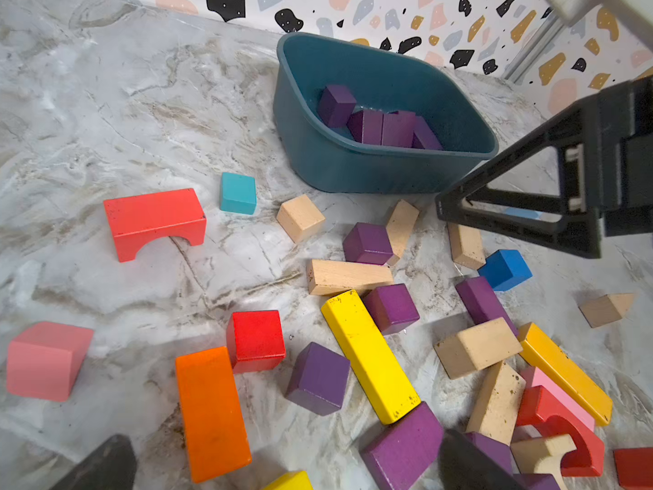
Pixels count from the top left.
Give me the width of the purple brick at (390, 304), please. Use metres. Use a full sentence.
The real width of the purple brick at (390, 304) is roughly 0.033 m.

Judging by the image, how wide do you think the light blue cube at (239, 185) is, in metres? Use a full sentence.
To fit around the light blue cube at (239, 185), the fingers should spread 0.028 m.

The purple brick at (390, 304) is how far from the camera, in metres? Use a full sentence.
The camera sees the purple brick at (390, 304) at a depth of 0.225 m.

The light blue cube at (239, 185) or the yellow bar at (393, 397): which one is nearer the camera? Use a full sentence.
Between the yellow bar at (393, 397) and the light blue cube at (239, 185), the nearer to the camera turns out to be the yellow bar.

